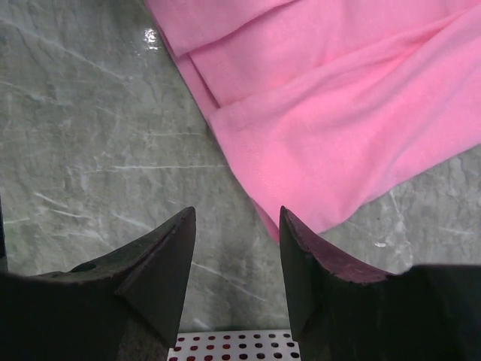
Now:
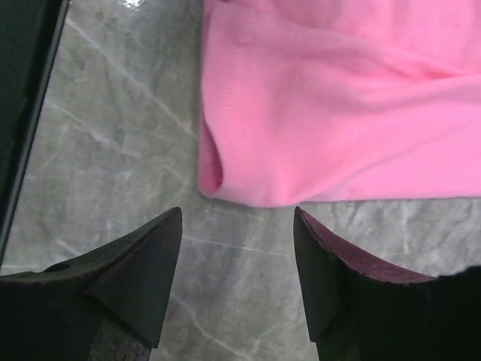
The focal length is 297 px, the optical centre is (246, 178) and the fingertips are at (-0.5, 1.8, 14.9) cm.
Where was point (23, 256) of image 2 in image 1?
[15, 212]
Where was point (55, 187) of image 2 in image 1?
[19, 148]
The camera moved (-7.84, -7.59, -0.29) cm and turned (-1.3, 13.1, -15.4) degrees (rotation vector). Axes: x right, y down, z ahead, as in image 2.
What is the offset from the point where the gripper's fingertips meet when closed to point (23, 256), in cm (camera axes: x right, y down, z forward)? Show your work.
Same point in image 1: (15, 212)
Lens distortion: small
Without the rotation = (15, 212) rotated by (1.3, -13.1, 15.4) degrees = (-120, 124)
Disparity in x = -120 - 23 = -143 px
Pixels from centre = -120 - 246 = -366 px
Depth = (focal length * move right - pixels from centre * move ahead) / disparity = (297 * (-7.84) - (-366) * (-0.29)) / (-143) = (-2328.48 - 106.14) / (-143) = -2434.62 / (-143) = 17.0 cm
Right of the camera ≈ -12.9 cm
Down from the camera ≈ 4.6 cm
From the fingertips = (right, down, depth) - fingertips = (-12.9, 4.6, 17.0) - (-0.5, 1.8, 14.9) = (-12.4, 2.8, 2.1) cm
Would the fingertips close on that exact spot? no
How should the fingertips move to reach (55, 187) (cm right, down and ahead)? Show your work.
Same point in image 1: (19, 148)
Lens distortion: small
Without the rotation = (19, 148) rotated by (1.3, -13.1, 15.4) degrees = (-92, 49)
Disparity in x = -92 - 55 = -147 px
Pixels from centre = -92 - 246 = -338 px
Depth = (focal length * move right - pixels from centre * move ahead) / disparity = (297 * (-7.84) - (-338) * (-0.29)) / (-147) = (-2328.48 - 98.02) / (-147) = -2426.5 / (-147) = 16.5 cm
Right of the camera ≈ -10.8 cm
Down from the camera ≈ 0.5 cm
From the fingertips = (right, down, depth) - fingertips = (-10.8, 0.5, 16.5) - (-0.5, 1.8, 14.9) = (-10.3, -1.3, 1.6) cm
Would the fingertips close on that exact spot? no
